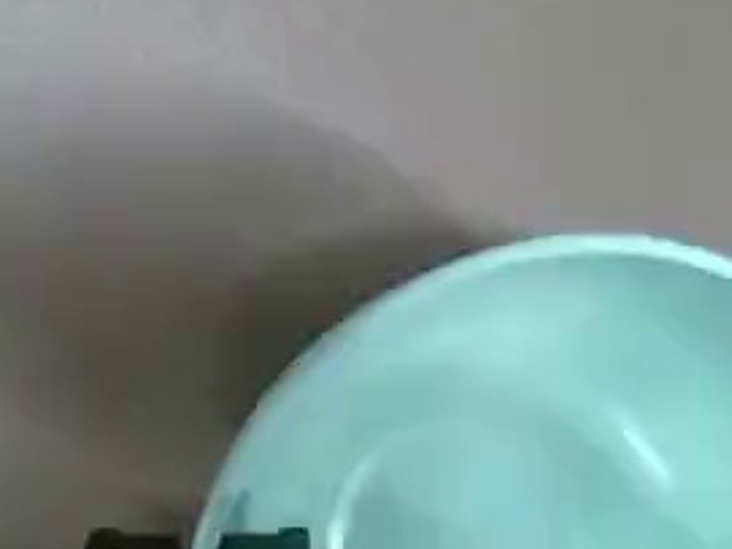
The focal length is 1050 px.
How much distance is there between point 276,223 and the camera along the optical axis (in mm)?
204

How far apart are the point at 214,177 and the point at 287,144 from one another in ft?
0.05

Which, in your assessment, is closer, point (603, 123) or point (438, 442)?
point (438, 442)

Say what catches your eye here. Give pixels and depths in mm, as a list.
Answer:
- pale-green bowl [625,544]: 188 mm

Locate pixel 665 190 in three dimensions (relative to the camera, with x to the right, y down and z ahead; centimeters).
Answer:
(6.1, -1.7, 22.0)

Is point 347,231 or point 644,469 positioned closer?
point 644,469

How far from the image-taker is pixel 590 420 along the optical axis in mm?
184

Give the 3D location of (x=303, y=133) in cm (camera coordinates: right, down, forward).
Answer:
(-1.2, -2.7, 20.3)

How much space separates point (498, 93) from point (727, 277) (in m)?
0.07

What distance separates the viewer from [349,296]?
0.21 m

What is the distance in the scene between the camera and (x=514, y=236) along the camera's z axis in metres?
0.21

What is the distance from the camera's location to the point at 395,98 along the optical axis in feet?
0.68

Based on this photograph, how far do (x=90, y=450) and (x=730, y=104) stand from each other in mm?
147

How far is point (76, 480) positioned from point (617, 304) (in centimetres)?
10.7

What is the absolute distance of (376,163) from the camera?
0.21 meters

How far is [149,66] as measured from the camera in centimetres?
19.5

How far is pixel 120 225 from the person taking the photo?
19.7 centimetres
